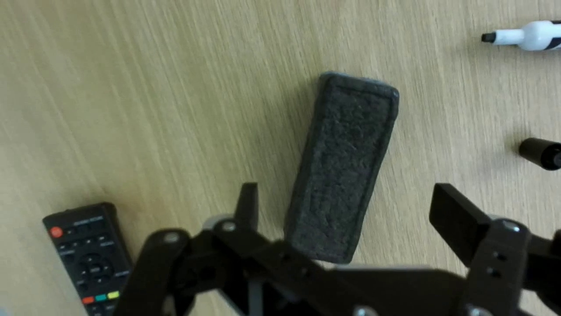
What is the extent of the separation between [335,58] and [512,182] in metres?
0.156

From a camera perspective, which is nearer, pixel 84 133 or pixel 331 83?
pixel 331 83

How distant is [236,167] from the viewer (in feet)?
0.811

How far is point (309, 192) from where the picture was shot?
21.7 centimetres

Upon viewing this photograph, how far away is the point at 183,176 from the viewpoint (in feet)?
0.830

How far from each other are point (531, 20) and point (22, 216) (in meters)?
0.410

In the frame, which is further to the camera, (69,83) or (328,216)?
(69,83)

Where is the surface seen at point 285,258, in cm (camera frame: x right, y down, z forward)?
(0.1, 2.8, 9.1)

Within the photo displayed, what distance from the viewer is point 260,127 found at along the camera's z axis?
0.237m

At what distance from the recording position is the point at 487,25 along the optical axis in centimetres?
20.6

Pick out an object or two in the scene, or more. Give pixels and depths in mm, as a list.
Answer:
- black remote control (92, 267): 251 mm
- white marker (532, 36): 193 mm
- small black cylindrical cap (538, 153): 208 mm

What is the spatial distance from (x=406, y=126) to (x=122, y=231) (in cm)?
24.2

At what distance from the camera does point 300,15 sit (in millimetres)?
213

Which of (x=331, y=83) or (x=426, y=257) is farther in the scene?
(x=426, y=257)

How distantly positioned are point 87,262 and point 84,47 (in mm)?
162

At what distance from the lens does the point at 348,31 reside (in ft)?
0.701

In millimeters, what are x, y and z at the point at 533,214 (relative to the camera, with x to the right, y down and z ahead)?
(186, 41, 239)

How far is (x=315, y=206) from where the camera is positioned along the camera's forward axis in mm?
218
